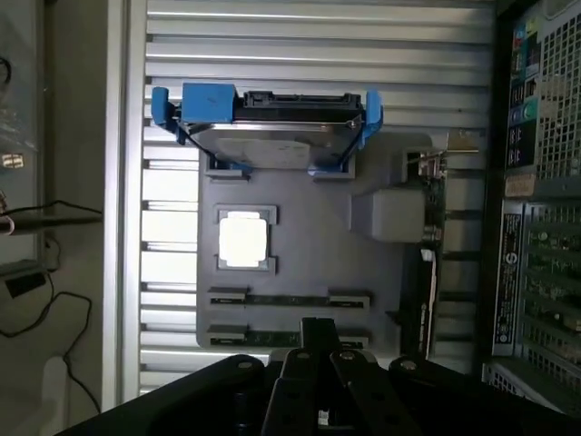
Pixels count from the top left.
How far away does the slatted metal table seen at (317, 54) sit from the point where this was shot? I'd say 33.8 cm.
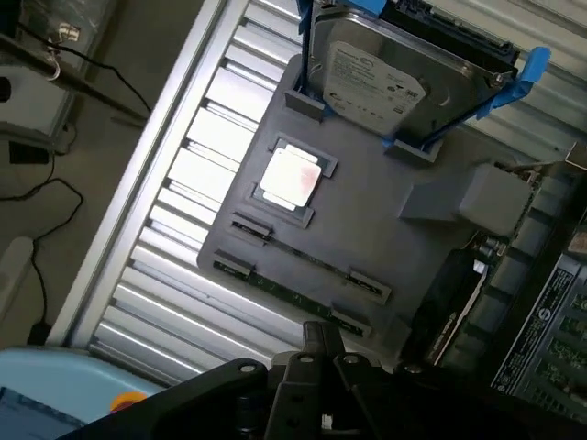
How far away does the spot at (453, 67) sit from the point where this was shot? I'd say 16.7 cm.
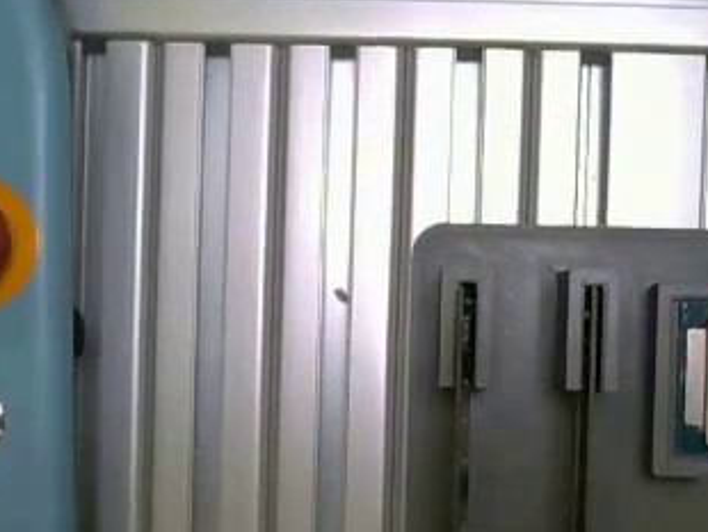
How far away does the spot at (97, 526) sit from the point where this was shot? I'd say 28.9 cm.
